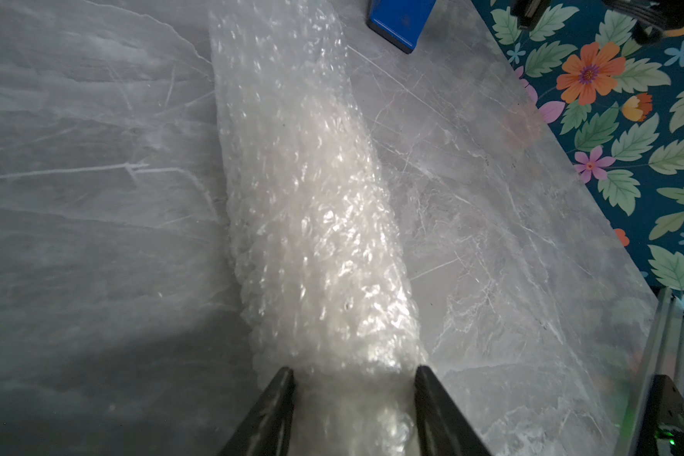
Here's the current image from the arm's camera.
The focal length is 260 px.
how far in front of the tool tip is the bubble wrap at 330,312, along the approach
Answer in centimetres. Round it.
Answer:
Close to 1 cm.
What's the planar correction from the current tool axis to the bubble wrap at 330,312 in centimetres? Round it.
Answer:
The offset is 1 cm left and 2 cm up.
